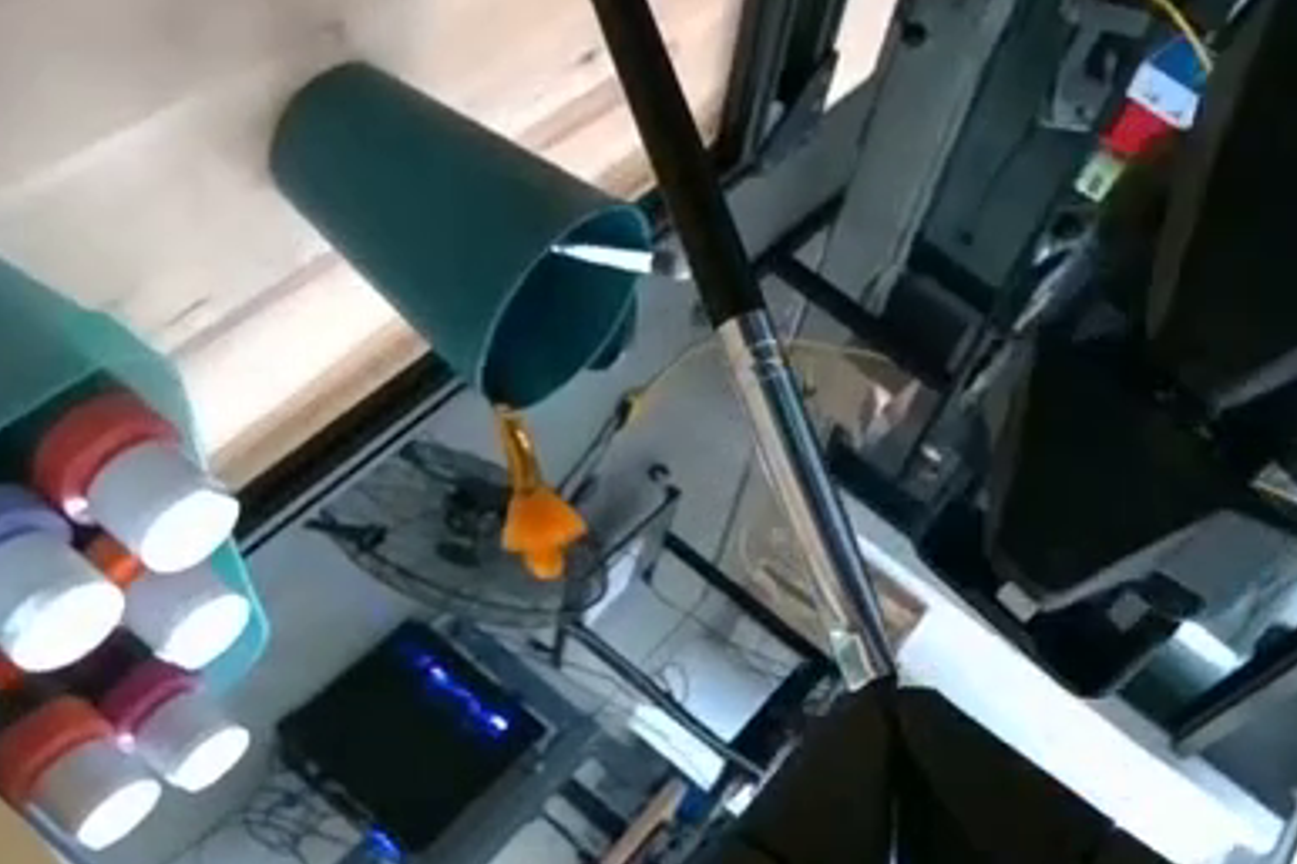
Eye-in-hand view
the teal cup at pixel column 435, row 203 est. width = 6.5 centimeters.
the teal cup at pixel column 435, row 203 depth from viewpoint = 33.1 centimeters.
